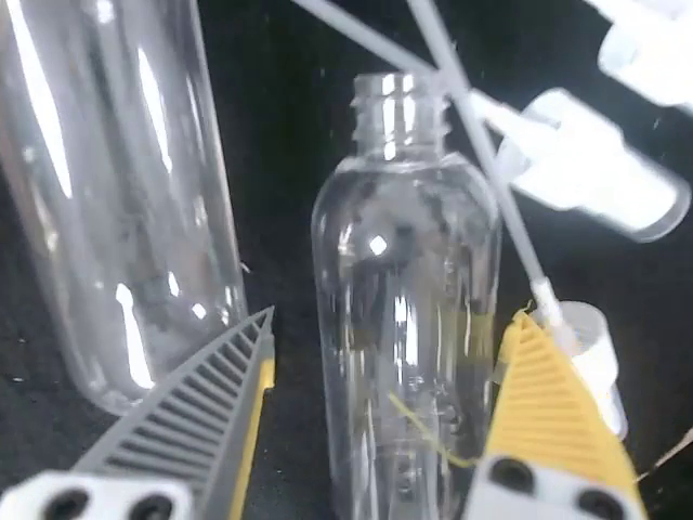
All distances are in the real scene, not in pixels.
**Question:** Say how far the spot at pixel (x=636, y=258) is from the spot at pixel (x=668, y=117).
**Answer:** Close to 4.1 centimetres.

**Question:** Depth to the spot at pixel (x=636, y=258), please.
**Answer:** Close to 14.7 centimetres.

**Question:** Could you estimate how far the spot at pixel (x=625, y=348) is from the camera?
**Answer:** 15.7 centimetres, roughly.

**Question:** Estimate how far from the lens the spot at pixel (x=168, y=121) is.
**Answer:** The camera is 13.1 centimetres from the spot at pixel (x=168, y=121).

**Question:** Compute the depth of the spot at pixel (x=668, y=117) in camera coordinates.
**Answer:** Around 13.1 centimetres.

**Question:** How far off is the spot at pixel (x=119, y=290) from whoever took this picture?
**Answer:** Roughly 14.4 centimetres.

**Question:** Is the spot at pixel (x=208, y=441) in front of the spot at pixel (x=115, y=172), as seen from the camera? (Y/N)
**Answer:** Y.

